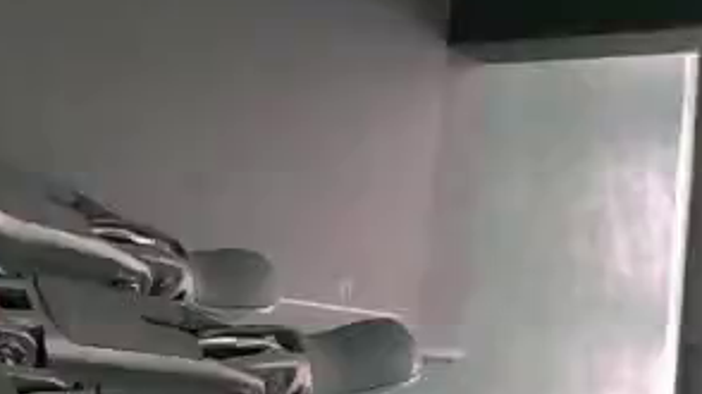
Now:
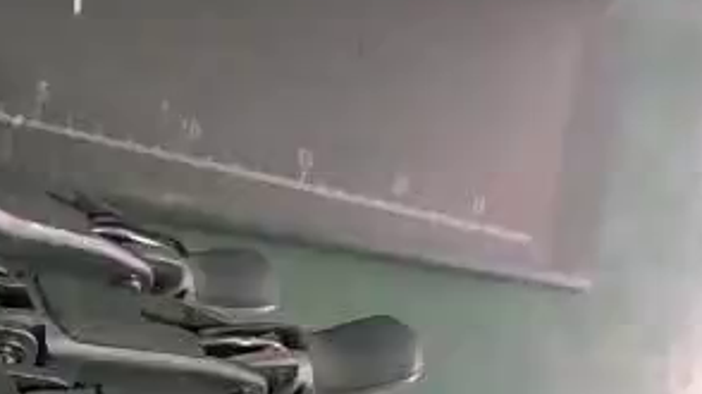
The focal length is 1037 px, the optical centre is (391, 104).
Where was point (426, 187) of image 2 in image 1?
[291, 275]
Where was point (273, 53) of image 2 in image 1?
[129, 157]
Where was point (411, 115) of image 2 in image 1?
[273, 206]
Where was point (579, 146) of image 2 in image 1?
[443, 222]
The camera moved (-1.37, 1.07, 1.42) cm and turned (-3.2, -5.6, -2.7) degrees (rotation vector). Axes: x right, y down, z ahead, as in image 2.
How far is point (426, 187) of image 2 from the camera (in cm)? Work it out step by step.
In image 1: (291, 275)
Lens distortion: small
With the camera's turn undone = (291, 275) rotated by (3.2, 5.6, 2.7) degrees = (387, 213)
Shift in x = 387 - 426 = -39 px
Pixels from centre = 387 - 391 = -4 px
Depth = (focal length * move right - pixels from centre * move ahead) / shift = (1037 * (-1.37) - (-4) * 1.42) / (-39) = (-1420.69 - (-5.68)) / (-39) = -1415.01 / (-39) = 36.3 cm
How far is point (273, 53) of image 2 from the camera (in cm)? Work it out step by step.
In image 1: (129, 157)
Lens distortion: small
With the camera's turn undone = (129, 157) rotated by (3.2, 5.6, 2.7) degrees = (234, 89)
Shift in x = 234 - 273 = -39 px
Pixels from centre = 234 - 391 = -157 px
Depth = (focal length * move right - pixels from centre * move ahead) / shift = (1037 * (-1.37) - (-157) * 1.42) / (-39) = (-1420.69 - (-222.94)) / (-39) = -1197.75 / (-39) = 30.7 cm
